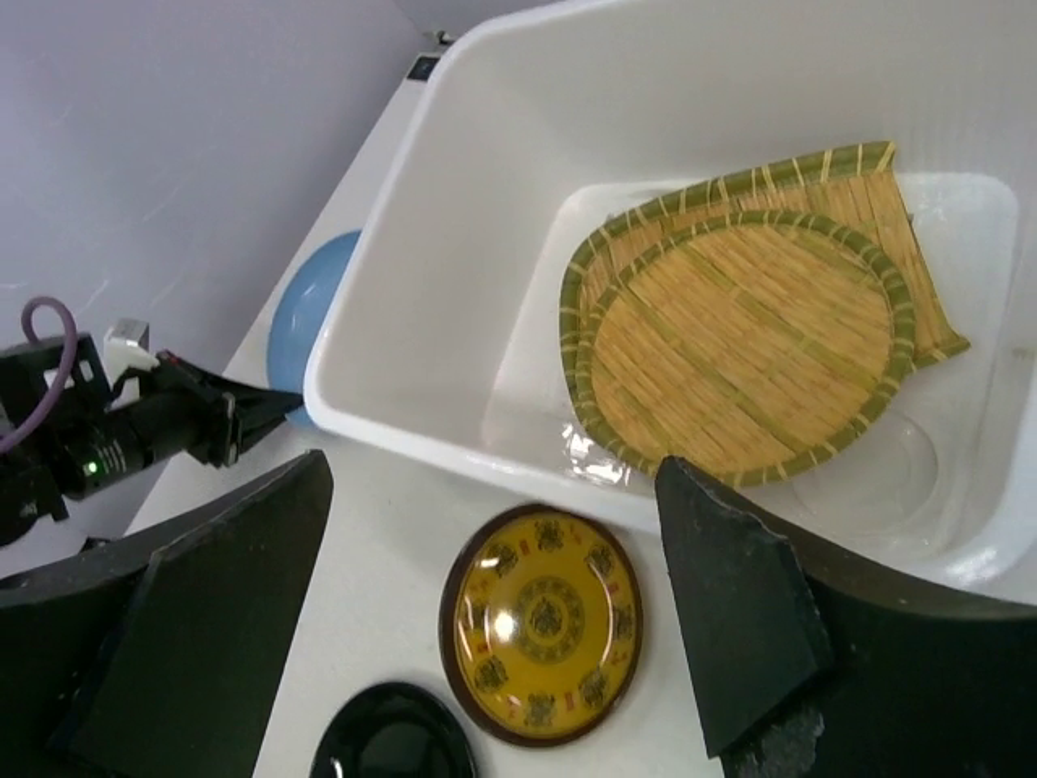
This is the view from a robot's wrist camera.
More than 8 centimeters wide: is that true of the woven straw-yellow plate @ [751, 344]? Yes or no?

Yes

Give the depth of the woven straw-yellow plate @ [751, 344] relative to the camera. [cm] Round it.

~36 centimeters

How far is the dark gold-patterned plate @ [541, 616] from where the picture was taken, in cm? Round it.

~42 centimeters

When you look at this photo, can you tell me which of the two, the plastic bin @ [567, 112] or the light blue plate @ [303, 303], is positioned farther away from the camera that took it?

The light blue plate

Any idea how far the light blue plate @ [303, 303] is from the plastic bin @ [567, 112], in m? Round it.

~0.37 meters

